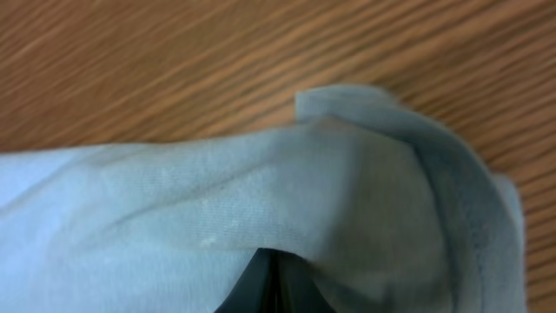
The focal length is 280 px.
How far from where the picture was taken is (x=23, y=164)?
12.5cm

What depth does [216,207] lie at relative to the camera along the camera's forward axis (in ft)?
0.33

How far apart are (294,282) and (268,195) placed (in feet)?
0.12

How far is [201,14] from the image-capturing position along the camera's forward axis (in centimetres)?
11.1

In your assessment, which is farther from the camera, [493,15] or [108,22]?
[108,22]

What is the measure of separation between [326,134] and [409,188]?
0.106ft

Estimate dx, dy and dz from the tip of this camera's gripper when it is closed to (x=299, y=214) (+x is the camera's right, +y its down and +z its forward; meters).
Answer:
(0.008, -0.015, 0.001)

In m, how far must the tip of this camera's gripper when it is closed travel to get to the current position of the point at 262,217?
0.01

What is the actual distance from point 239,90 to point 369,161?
0.175ft

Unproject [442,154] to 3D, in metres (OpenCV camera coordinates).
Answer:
(0.053, 0.000, 0.089)

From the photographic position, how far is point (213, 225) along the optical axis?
101 millimetres

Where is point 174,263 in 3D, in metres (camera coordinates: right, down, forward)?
(-0.038, 0.040, 0.104)

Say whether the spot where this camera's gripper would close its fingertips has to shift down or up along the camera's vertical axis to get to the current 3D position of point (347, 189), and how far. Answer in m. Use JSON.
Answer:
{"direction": "up", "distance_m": 0.024}

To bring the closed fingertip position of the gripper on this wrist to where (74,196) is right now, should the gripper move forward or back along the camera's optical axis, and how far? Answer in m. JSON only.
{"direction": "forward", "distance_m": 0.018}

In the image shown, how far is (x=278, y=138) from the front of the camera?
0.333 feet

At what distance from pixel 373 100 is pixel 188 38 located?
0.07 m

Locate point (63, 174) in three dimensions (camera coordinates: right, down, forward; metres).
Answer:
(-0.088, 0.008, 0.116)

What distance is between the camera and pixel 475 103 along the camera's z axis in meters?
0.09

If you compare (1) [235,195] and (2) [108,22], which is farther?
(2) [108,22]

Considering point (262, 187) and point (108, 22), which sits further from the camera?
point (108, 22)

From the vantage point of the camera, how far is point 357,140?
0.10 metres

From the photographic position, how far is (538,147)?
0.276ft

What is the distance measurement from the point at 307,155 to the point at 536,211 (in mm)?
70

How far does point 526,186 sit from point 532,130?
0.056 ft

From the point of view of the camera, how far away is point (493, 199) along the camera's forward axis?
0.08 m
